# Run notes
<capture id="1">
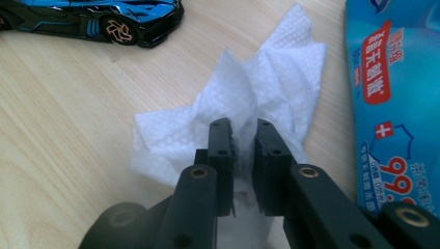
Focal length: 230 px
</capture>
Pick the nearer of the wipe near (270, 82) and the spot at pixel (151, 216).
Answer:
The spot at pixel (151, 216).
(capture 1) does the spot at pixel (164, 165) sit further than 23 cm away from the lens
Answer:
No.
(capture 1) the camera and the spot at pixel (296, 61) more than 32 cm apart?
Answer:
No.
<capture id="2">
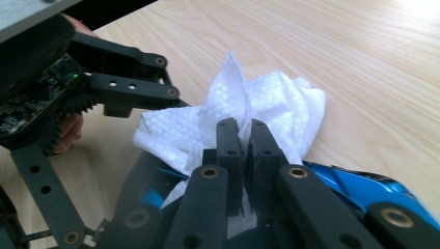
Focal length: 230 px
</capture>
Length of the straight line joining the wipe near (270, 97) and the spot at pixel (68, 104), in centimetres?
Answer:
Around 10.4 cm.
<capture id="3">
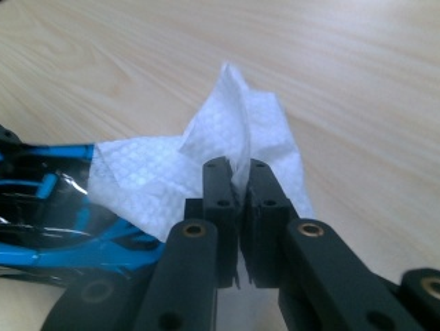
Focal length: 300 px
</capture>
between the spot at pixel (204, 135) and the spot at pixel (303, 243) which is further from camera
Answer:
The spot at pixel (204, 135).
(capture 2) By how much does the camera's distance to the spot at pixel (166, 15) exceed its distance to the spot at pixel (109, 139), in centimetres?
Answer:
Around 12.3 cm.
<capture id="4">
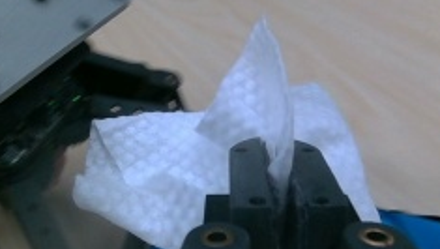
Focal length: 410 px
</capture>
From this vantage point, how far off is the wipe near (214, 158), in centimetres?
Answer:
Around 10.2 cm.
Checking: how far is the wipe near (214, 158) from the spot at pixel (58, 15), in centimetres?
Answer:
Around 6.7 cm.
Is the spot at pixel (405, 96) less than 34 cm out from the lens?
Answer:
Yes.
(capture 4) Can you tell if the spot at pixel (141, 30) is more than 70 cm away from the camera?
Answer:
No.
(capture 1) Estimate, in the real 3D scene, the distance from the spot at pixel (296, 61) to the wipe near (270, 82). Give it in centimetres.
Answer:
Around 3.4 cm.
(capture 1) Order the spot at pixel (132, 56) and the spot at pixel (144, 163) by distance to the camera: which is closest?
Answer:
The spot at pixel (144, 163).
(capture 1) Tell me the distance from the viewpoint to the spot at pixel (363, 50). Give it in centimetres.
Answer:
Around 12.5 cm.
